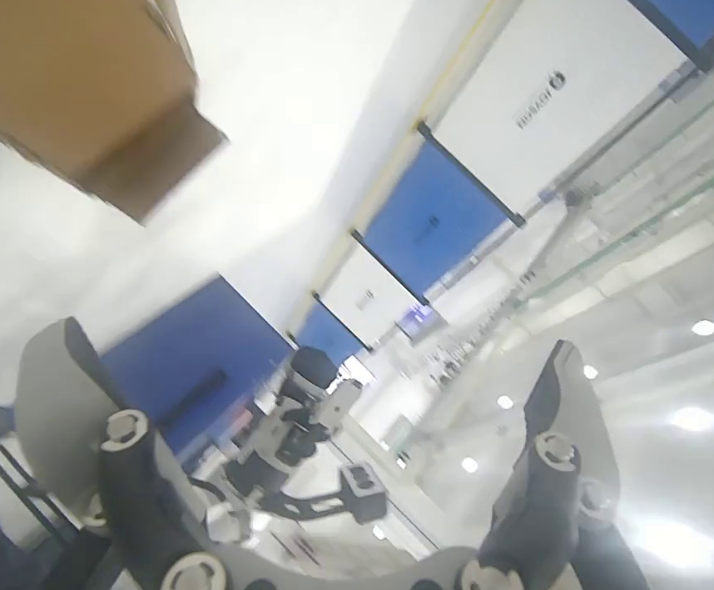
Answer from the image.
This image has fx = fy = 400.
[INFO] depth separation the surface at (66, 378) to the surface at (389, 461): 6.37 m
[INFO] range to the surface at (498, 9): 2.75 m
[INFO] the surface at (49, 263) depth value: 0.35 m
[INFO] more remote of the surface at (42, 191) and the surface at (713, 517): The surface at (713, 517)
